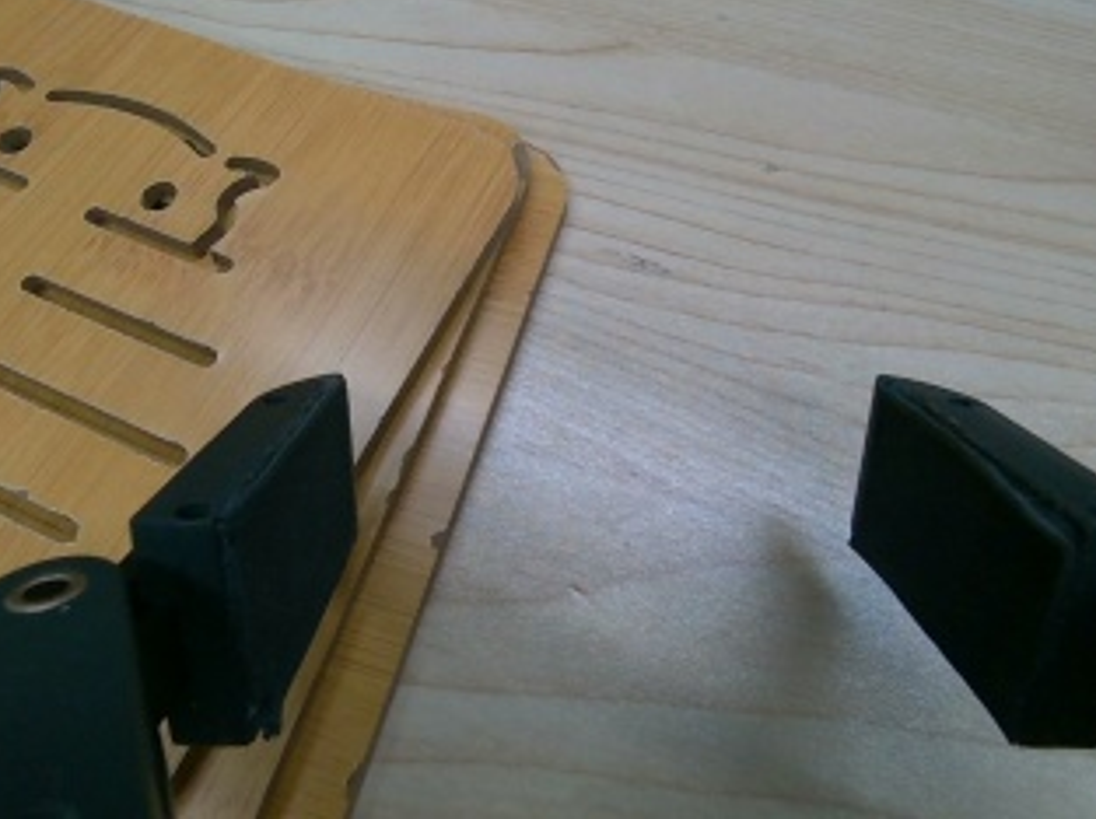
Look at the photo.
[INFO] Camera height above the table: 0.111 m
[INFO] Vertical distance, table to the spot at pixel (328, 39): 0.000 m
